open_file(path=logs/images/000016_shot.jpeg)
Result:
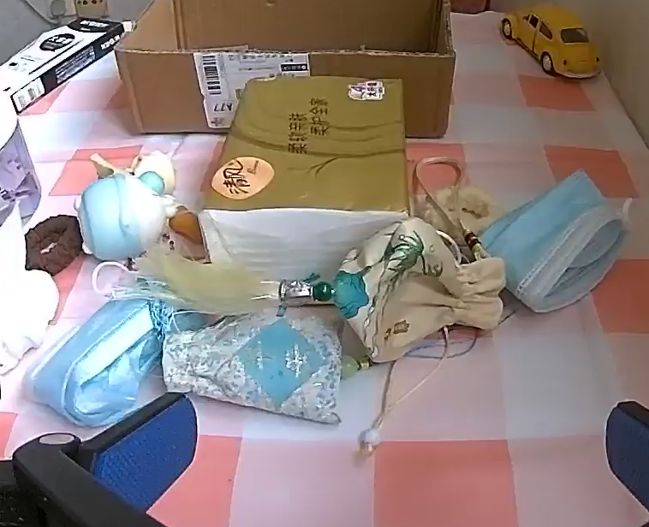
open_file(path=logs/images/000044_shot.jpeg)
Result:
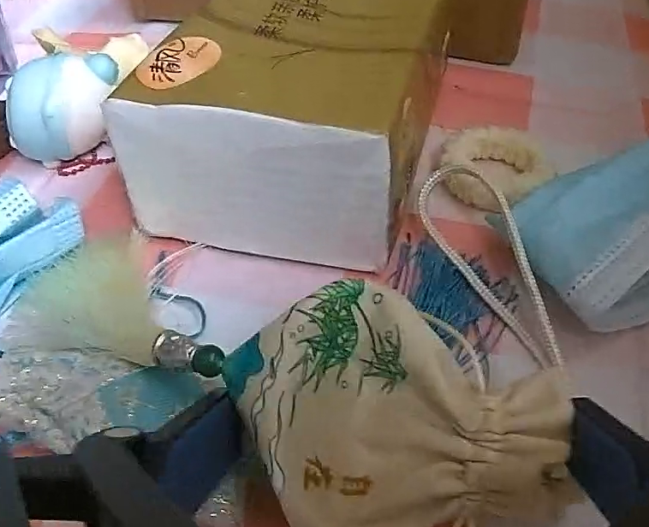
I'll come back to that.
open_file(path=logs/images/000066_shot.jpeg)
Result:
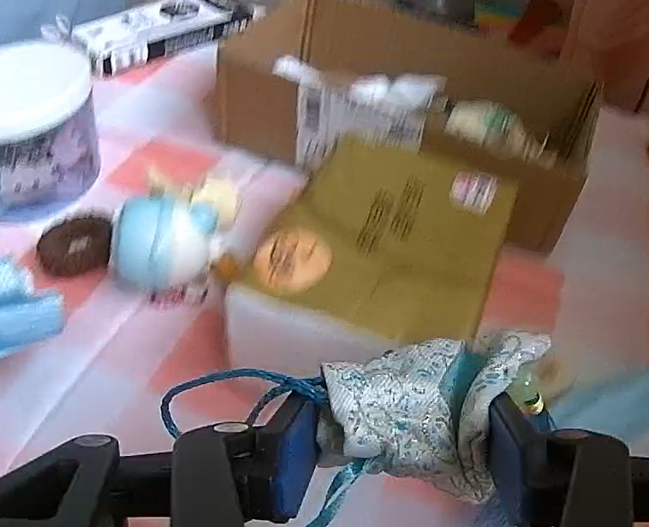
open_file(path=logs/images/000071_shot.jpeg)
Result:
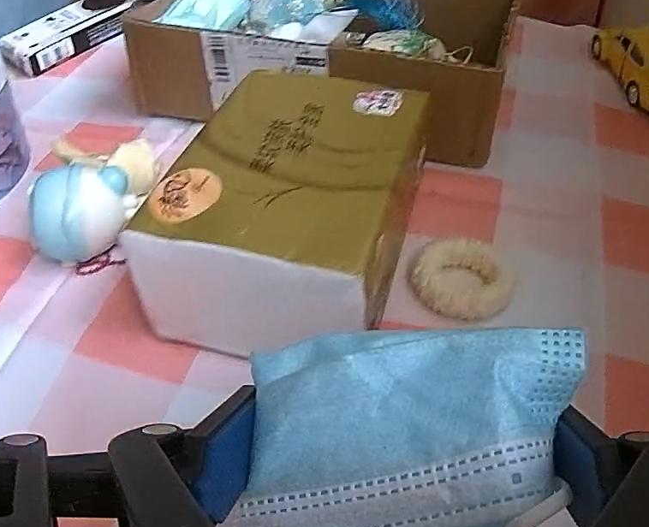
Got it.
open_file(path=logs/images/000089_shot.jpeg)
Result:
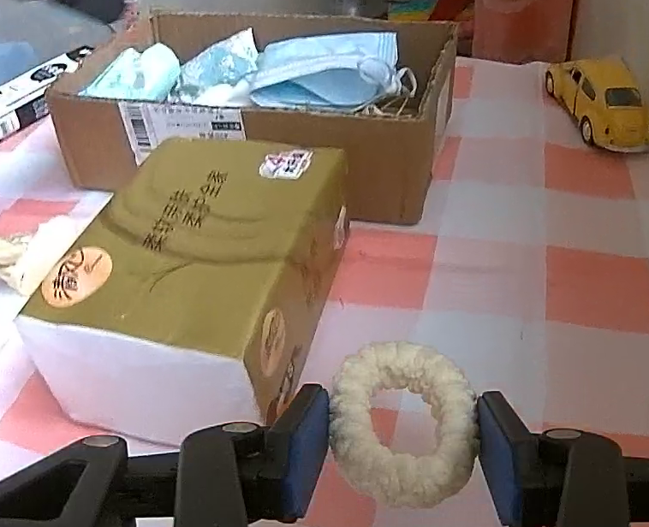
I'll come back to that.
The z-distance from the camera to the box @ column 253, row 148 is 28.9 cm.
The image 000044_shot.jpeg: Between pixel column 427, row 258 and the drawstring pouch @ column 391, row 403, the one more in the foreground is the drawstring pouch @ column 391, row 403.
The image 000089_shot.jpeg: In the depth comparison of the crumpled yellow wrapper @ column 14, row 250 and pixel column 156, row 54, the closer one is the crumpled yellow wrapper @ column 14, row 250.
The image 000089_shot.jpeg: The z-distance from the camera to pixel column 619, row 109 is 37.2 cm.
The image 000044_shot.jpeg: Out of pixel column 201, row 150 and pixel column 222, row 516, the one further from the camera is pixel column 201, row 150.
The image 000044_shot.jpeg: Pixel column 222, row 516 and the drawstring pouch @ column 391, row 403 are 6.1 cm apart.
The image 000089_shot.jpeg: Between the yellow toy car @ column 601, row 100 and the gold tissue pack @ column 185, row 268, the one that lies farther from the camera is the yellow toy car.
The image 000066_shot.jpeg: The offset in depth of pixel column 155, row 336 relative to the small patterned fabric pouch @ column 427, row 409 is 16.5 cm.
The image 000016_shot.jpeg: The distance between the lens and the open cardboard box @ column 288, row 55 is 38.9 cm.
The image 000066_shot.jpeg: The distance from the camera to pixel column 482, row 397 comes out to 12.8 cm.
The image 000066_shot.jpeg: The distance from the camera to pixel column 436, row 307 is 24.3 cm.
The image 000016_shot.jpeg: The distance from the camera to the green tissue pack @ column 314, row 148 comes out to 31.1 cm.
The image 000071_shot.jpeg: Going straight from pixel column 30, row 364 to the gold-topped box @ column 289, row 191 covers 14.0 cm.
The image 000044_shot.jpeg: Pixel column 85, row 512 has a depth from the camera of 8.5 cm.
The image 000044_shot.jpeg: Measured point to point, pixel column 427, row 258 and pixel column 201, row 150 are 8.4 cm apart.
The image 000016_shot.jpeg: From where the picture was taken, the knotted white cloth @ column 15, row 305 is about 29.3 cm away.
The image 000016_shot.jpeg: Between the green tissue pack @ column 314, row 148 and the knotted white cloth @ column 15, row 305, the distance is 16.9 cm.
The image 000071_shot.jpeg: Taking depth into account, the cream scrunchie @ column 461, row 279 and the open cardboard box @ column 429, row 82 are 10.4 cm apart.
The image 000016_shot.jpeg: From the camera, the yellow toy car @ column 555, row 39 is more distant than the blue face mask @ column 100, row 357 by 22.5 cm.
